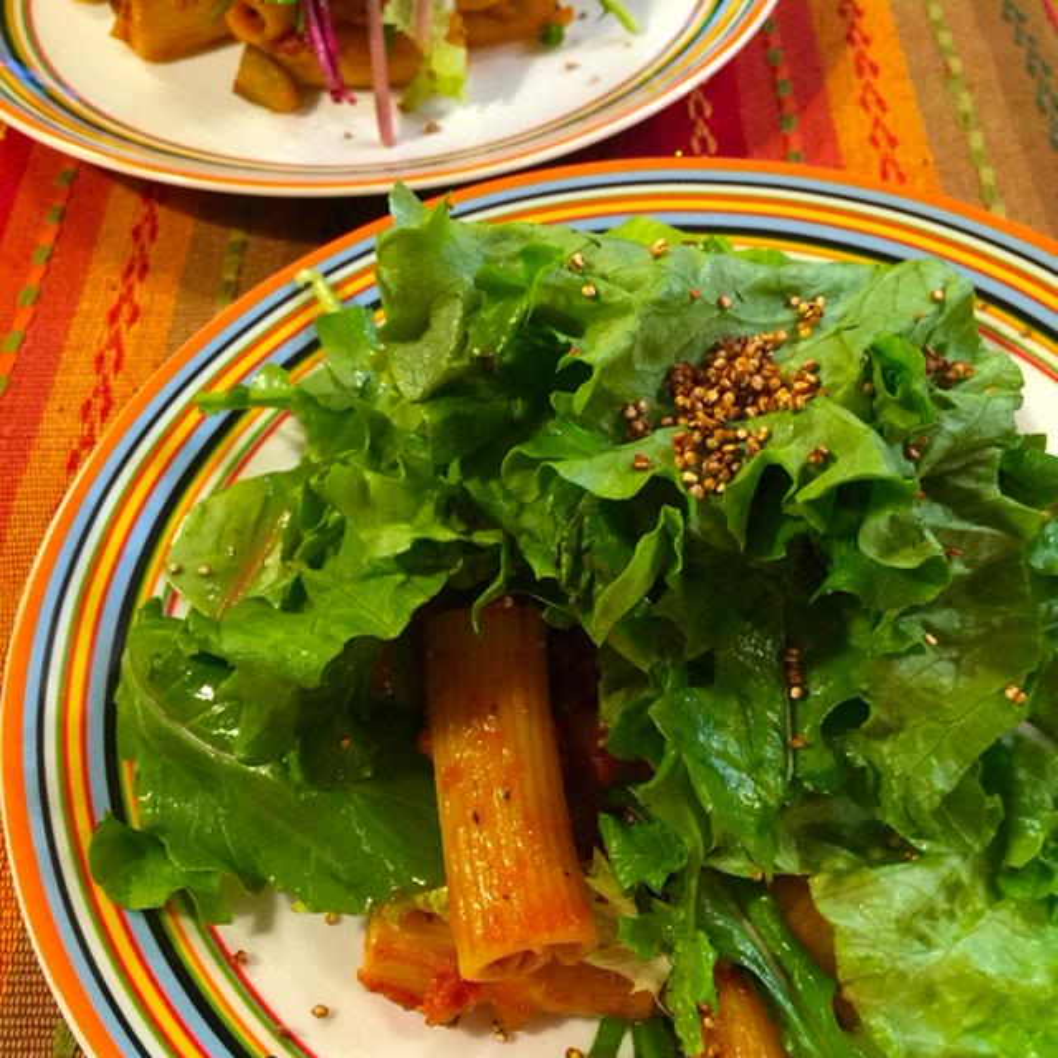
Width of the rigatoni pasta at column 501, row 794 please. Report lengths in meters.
0.016

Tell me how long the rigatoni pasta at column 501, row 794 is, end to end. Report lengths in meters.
0.048

